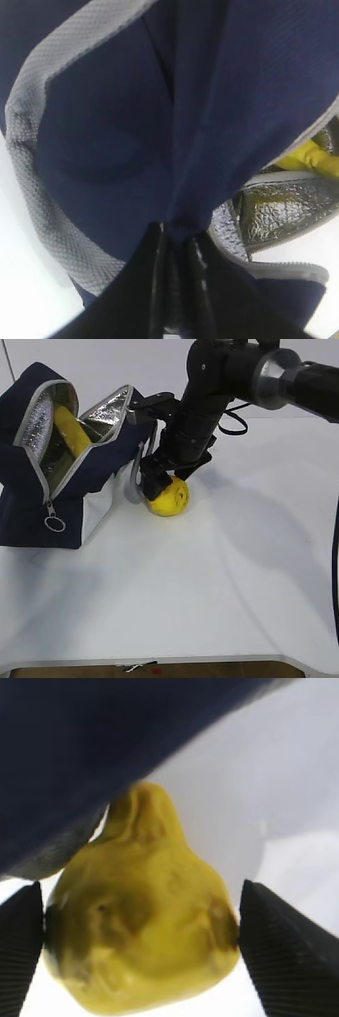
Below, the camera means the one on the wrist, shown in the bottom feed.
the pear located at 142,946 z distance from camera (cm)	10.6
